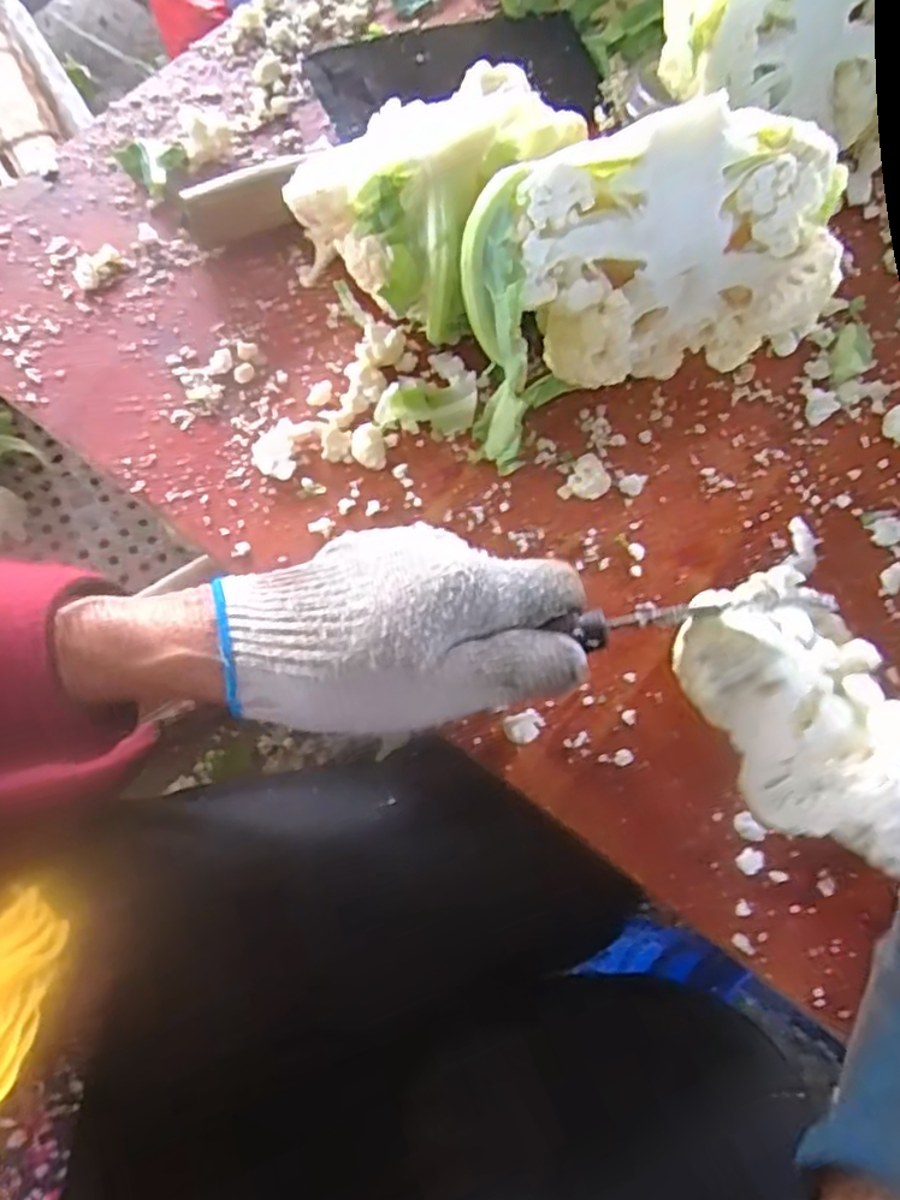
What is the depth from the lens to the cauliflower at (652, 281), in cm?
35.4
